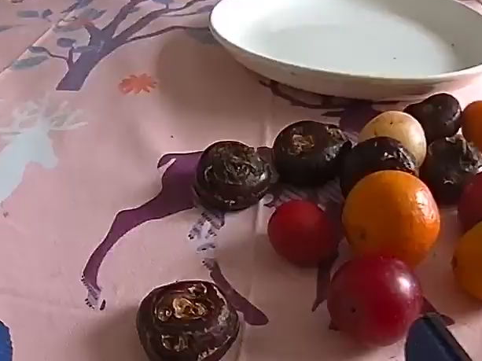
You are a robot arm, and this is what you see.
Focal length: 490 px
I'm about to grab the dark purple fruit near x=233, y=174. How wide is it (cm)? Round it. 4 cm
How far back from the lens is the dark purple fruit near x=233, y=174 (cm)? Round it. 26 cm
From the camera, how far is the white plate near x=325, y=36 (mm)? 416 mm
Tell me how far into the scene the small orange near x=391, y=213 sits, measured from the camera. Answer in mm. 195 mm
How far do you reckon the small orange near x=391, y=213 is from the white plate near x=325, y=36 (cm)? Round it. 27 cm
